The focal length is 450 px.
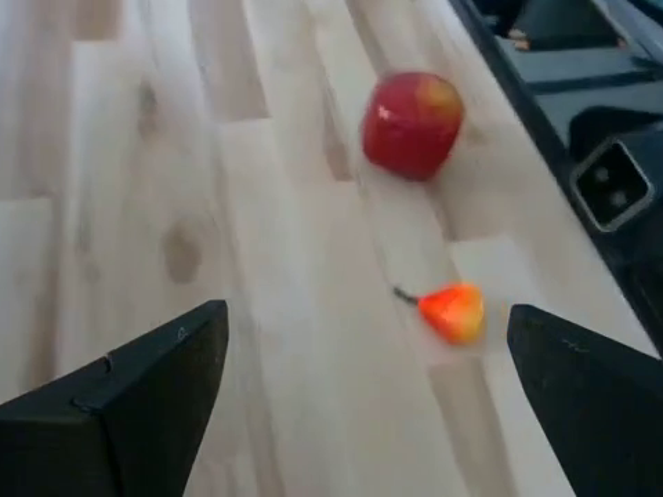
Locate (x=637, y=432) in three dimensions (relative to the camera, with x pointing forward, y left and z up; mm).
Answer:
(68, -47, -28)

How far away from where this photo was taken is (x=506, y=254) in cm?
27.6

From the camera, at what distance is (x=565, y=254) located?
0.28m

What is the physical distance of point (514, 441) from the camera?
0.727 ft

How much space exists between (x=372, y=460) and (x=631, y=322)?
0.567 feet

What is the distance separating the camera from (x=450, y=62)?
0.37 m

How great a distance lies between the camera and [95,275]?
24.7 cm

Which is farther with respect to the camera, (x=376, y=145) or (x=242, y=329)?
(x=376, y=145)

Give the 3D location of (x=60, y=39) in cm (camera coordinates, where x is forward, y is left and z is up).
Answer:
(34.1, 20.9, 16.1)

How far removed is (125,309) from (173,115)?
0.14 meters

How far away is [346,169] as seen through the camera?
299mm

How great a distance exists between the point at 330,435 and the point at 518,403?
99mm

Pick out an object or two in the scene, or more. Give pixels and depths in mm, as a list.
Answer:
- small fruit (452, 311): 229 mm
- apple (410, 126): 255 mm

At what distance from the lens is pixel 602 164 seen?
0.885 ft

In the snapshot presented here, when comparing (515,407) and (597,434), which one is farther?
(515,407)

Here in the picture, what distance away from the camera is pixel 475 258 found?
0.27 meters

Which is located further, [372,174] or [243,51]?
[243,51]

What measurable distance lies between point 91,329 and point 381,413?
156 millimetres
